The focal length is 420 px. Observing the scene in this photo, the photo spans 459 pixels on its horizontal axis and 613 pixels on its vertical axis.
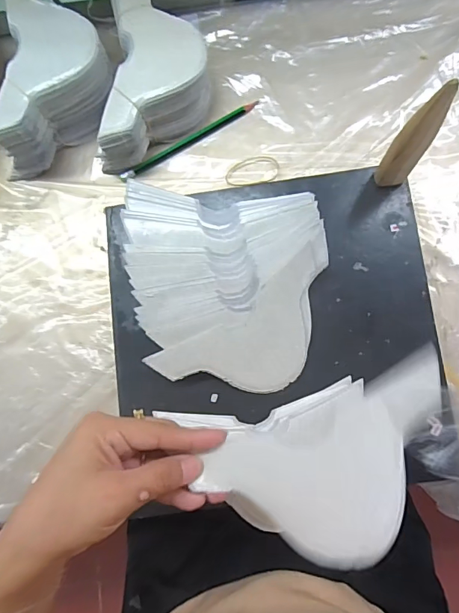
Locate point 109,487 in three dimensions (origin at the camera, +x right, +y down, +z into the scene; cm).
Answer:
(-6.8, 10.2, 24.5)

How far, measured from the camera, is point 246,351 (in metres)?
0.387

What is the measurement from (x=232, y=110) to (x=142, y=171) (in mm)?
119

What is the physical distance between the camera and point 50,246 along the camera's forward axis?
449mm

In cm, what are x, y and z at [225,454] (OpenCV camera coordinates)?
(-0.3, 9.8, 28.7)

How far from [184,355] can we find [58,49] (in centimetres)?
31.5

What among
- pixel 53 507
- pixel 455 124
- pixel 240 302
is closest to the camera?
pixel 53 507

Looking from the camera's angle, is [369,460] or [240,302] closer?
[369,460]

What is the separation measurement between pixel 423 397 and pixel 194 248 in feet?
0.736

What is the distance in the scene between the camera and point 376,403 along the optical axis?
263 mm

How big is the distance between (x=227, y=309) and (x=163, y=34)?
0.906ft

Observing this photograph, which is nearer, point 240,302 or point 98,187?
point 240,302

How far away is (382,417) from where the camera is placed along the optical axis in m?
0.262

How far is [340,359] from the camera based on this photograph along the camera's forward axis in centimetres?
39.9

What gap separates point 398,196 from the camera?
1.342ft

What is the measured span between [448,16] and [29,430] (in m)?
0.614

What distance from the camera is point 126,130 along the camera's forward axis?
402mm

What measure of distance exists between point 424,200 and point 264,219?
0.174 m

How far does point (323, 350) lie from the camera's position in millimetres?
401

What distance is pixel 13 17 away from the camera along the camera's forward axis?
402mm

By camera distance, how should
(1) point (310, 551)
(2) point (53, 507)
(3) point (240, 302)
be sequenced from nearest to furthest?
(2) point (53, 507) → (1) point (310, 551) → (3) point (240, 302)

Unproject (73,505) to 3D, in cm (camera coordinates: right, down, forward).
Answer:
(-8.6, 11.0, 24.1)
